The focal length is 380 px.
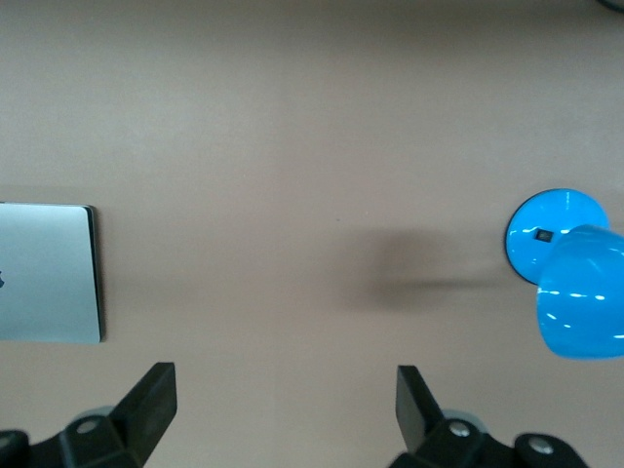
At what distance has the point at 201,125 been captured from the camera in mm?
522

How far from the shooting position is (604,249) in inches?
11.75

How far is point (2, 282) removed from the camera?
21.84 inches

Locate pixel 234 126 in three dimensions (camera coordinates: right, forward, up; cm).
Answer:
(-11.1, 52.1, 15.1)

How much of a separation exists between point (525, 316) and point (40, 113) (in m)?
0.759

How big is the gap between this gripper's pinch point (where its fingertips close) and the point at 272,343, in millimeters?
427

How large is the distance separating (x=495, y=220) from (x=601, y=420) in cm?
36.8

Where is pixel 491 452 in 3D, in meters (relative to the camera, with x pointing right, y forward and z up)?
(0.048, 0.100, -0.058)

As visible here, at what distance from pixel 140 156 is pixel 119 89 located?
0.310 feet

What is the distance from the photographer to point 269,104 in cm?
51.5

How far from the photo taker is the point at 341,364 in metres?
0.578

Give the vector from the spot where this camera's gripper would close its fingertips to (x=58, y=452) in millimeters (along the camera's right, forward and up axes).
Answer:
(-55, -67, 3)

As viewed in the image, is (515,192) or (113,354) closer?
(515,192)

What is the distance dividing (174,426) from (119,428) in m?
0.574

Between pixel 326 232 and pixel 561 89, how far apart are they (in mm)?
373

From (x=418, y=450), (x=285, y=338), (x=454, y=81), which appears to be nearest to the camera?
(x=418, y=450)

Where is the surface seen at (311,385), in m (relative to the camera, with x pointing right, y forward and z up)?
(-0.005, 0.585, -0.233)

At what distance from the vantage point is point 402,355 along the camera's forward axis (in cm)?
57.4

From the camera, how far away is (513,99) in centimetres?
50.8

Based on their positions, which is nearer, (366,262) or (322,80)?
(322,80)

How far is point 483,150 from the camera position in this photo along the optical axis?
0.520 metres

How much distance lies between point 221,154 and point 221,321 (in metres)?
0.247

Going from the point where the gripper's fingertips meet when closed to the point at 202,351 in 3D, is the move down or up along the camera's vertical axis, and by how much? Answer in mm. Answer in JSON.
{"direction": "down", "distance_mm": 119}

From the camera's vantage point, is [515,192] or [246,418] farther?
[246,418]

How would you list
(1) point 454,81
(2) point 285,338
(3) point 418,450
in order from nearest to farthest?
1. (3) point 418,450
2. (1) point 454,81
3. (2) point 285,338

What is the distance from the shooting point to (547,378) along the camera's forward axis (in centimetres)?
57.6

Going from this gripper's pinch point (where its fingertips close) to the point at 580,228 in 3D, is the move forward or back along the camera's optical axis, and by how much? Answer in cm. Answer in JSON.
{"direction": "forward", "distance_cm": 16.5}
